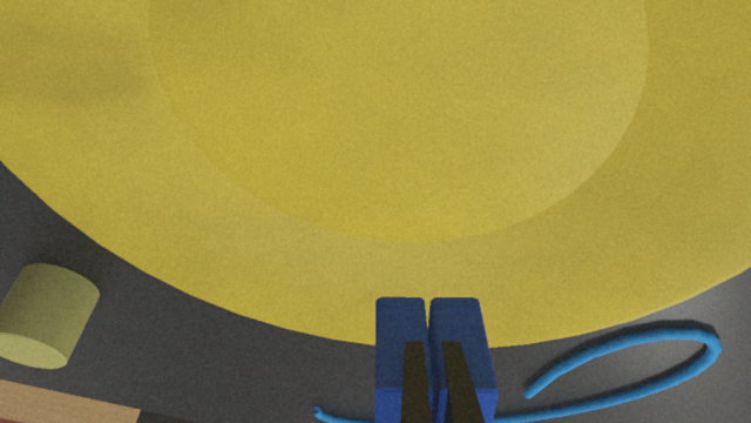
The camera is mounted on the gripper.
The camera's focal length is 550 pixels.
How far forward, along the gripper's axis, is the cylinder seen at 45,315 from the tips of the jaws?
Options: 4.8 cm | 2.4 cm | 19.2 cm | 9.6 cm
9.6 cm
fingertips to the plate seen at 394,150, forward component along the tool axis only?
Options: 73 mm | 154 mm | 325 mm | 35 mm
73 mm
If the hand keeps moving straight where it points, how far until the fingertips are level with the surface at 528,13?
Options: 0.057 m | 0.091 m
0.057 m
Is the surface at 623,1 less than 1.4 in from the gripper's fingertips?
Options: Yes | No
No
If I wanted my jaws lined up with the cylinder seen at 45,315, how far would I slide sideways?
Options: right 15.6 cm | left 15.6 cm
left 15.6 cm
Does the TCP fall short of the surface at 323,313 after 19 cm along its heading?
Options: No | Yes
No
